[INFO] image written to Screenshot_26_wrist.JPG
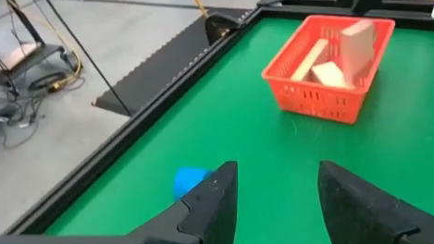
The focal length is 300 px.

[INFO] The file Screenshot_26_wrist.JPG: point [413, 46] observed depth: 387 millimeters.
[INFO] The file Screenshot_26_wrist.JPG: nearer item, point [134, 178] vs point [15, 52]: Point [134, 178].
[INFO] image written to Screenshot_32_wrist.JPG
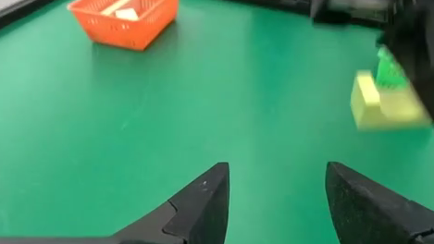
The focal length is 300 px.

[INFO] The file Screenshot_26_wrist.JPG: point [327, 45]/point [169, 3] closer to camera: Point [327, 45].
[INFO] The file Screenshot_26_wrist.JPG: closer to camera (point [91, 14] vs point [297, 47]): Point [297, 47].
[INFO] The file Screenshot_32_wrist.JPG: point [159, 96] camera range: 393 millimeters.
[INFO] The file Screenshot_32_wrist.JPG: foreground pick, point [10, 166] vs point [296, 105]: Point [10, 166].
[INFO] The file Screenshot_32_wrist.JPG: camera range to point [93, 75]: 423 millimeters.
